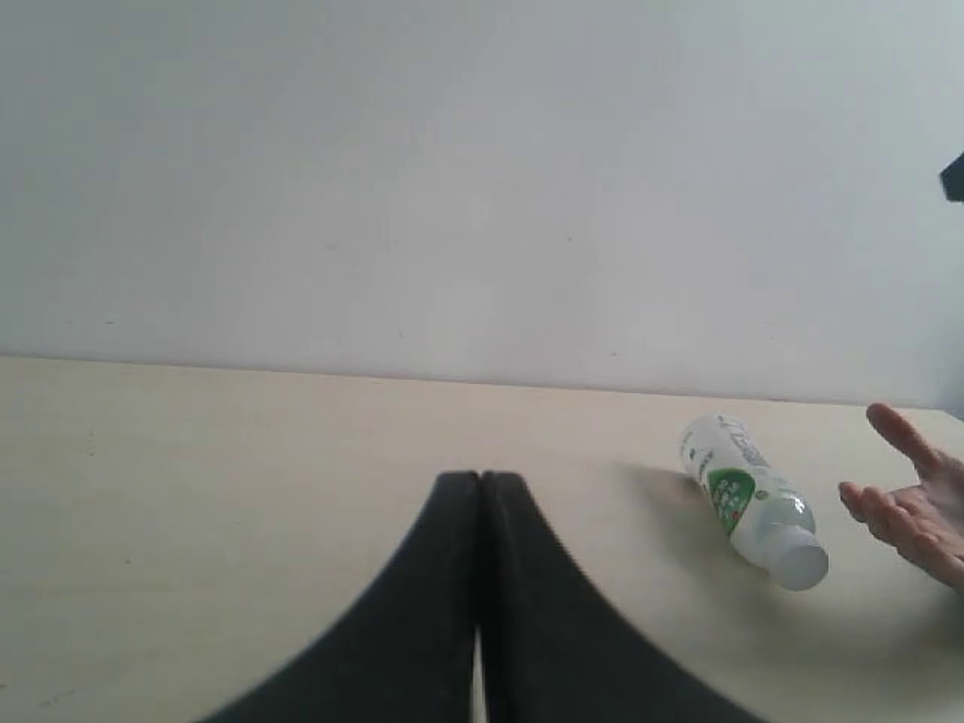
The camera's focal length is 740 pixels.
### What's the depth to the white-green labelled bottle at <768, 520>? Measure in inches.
21.2

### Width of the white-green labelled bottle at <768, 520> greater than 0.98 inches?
Yes.

